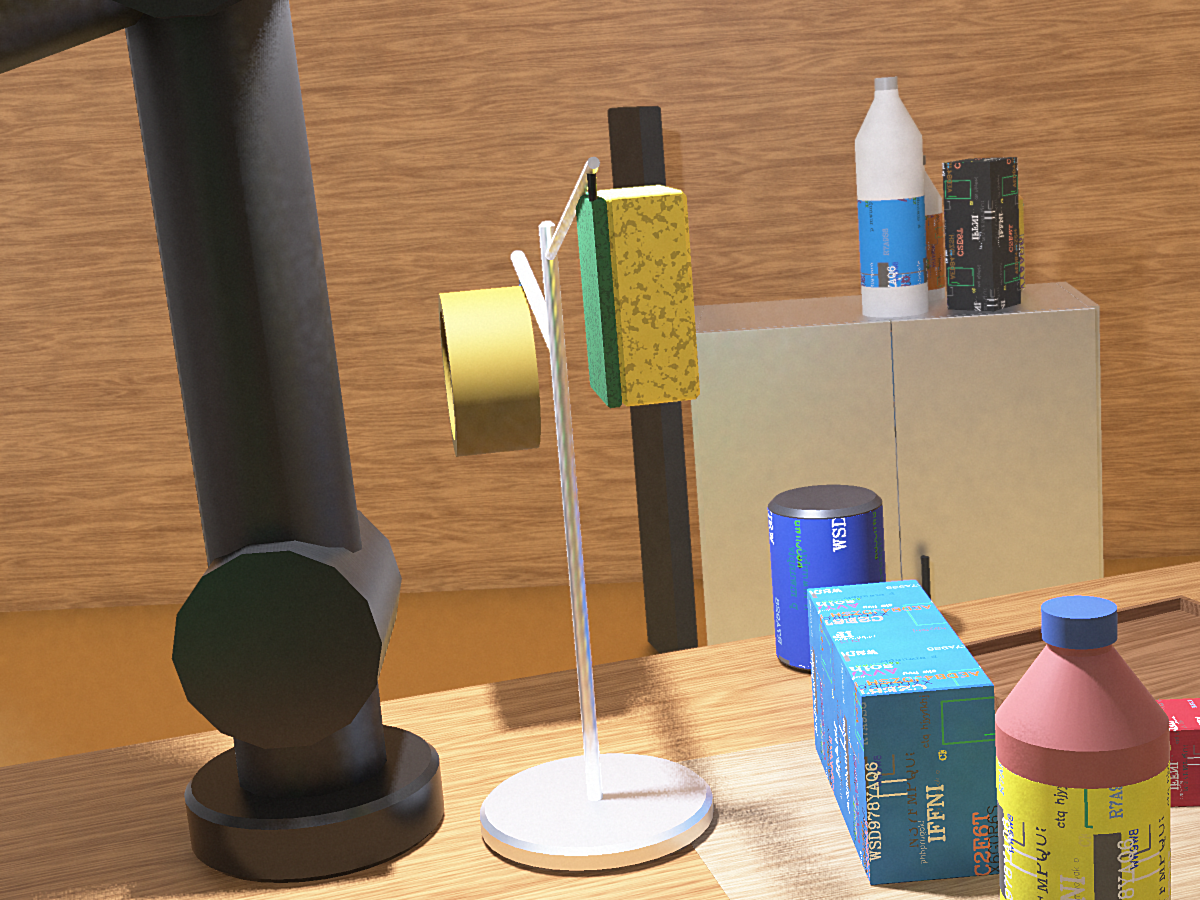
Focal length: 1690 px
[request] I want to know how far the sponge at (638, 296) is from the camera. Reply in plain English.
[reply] From the viewpoint of this photo, the sponge at (638, 296) is 26.9 inches away.
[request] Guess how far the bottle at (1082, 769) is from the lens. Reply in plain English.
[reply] From the lens, the bottle at (1082, 769) is about 26.5 inches away.
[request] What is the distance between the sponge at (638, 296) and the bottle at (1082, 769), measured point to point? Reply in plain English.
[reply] The sponge at (638, 296) and the bottle at (1082, 769) sit about 10.2 inches from each other.
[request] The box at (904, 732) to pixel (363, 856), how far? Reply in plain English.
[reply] Pixel (363, 856) lies at a distance from the box at (904, 732) of about 11.1 inches.
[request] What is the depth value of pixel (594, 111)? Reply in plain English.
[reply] The distance from the camera to pixel (594, 111) is 137.4 inches.
